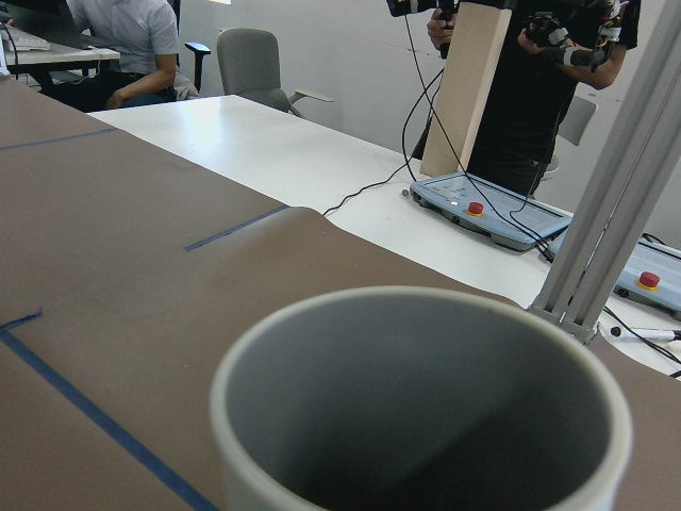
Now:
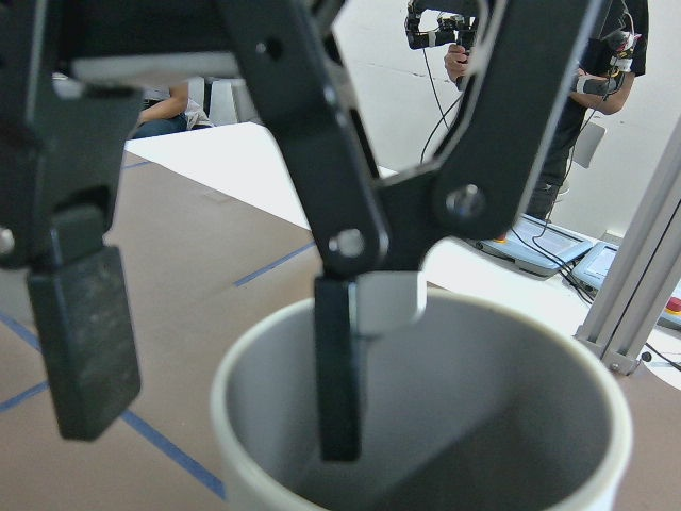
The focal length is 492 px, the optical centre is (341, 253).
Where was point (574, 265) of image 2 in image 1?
[551, 240]
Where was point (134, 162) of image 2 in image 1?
[98, 129]
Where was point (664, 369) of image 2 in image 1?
[631, 344]
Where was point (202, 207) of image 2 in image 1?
[164, 173]
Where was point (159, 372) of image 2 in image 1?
[90, 334]
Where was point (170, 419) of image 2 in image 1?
[94, 381]
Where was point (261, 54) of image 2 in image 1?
out of view
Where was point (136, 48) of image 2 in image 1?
out of view
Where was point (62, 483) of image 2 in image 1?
out of view
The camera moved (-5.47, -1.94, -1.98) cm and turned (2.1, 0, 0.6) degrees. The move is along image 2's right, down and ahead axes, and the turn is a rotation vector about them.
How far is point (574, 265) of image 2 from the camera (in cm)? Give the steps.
In image 1: (551, 240)
Lens distortion: small
Corrected for the turn = (551, 240) rotated by (-2.1, 0, -0.6) degrees = (551, 256)
Parallax in x = 551 - 574 = -23 px
Pixels from centre = 551 - 341 = 210 px
Depth = (focal length * move right - pixels from centre * move ahead) / parallax = (492 * (-5.47) - 210 * (-1.98)) / (-23) = (-2691.24 - (-415.8)) / (-23) = -2275.44 / (-23) = 98.9 cm
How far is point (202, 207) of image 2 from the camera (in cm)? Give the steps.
In image 1: (164, 173)
Lens distortion: small
Corrected for the turn = (164, 173) rotated by (-2.1, 0, -0.6) degrees = (164, 193)
Parallax in x = 164 - 202 = -38 px
Pixels from centre = 164 - 341 = -177 px
Depth = (focal length * move right - pixels from centre * move ahead) / parallax = (492 * (-5.47) - (-177) * (-1.98)) / (-38) = (-2691.24 - 350.46) / (-38) = -3041.7 / (-38) = 80.0 cm
